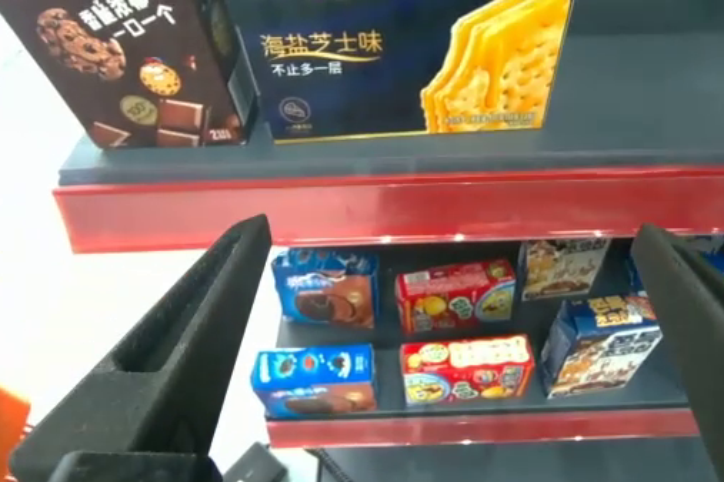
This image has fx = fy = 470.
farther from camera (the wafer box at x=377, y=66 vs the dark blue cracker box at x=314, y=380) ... The dark blue cracker box.
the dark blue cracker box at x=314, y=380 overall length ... 13 centimetres.
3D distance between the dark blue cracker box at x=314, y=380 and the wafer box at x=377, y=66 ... 36 centimetres.
